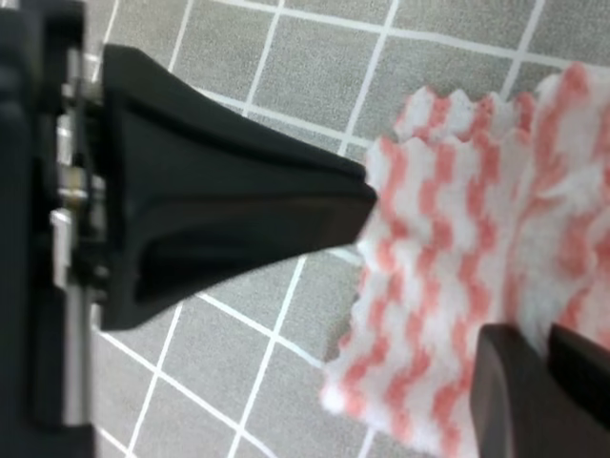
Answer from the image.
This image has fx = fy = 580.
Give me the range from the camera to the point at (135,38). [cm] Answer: 27.3 centimetres or so.
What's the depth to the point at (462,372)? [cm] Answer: Looks like 16.5 centimetres.
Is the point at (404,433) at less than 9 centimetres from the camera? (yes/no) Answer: No
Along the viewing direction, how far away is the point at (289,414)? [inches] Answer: About 8.4 inches.
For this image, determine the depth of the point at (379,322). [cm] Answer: Roughly 18.2 centimetres from the viewpoint.
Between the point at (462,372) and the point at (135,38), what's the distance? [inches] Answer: It comes to 8.3 inches.
